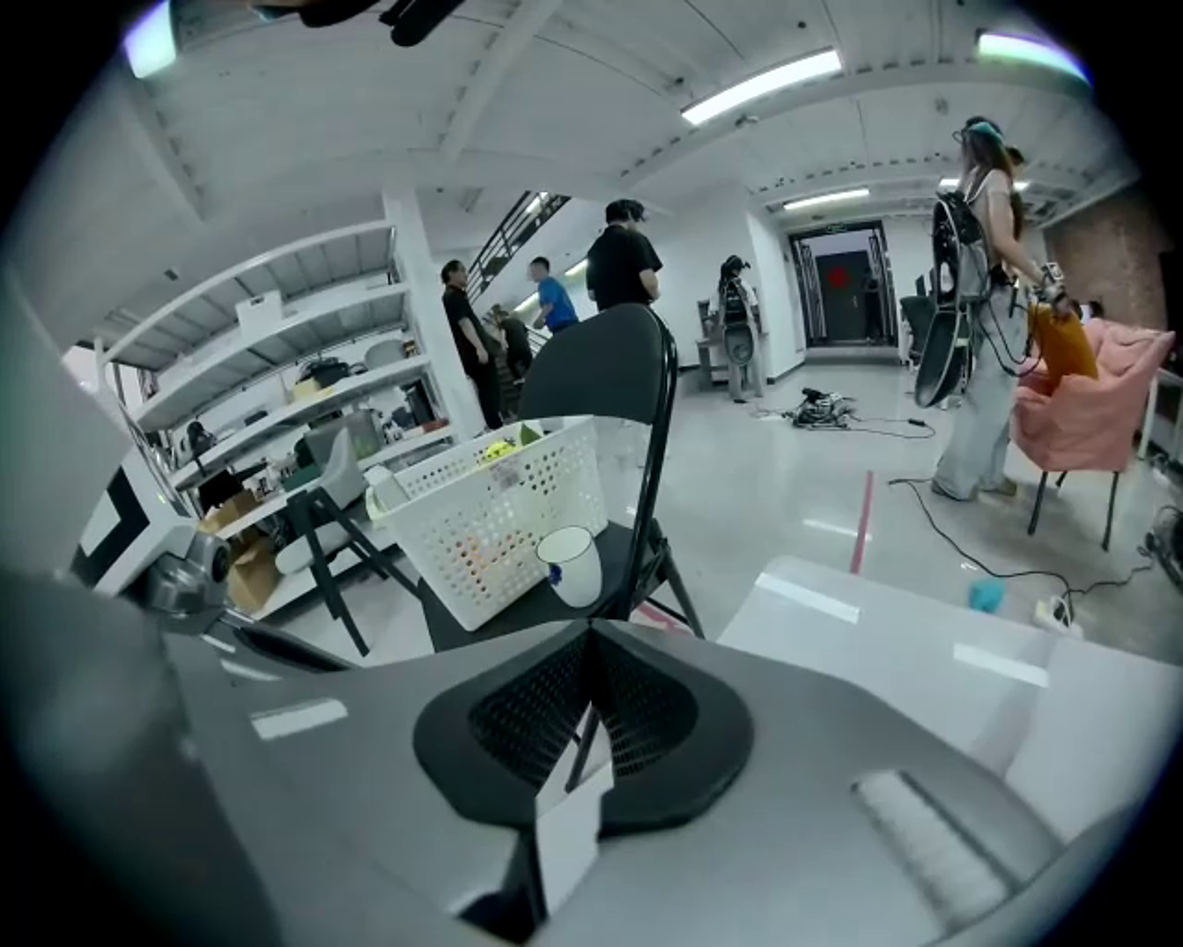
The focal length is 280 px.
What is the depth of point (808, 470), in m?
1.26
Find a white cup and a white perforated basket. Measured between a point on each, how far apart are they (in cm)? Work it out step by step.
White cup: at (577, 574), depth ≈ 33.1 cm
White perforated basket: at (474, 520), depth ≈ 33.2 cm
Gap across the image ≈ 14.5 cm
Depth gap = 33.2 - 33.1 = 0.1 cm
Total distance = √(gap across the image² + depth gap²) = √(14.5² + 0.1²) = 14.5 cm
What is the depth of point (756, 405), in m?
2.52
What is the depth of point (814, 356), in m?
4.30
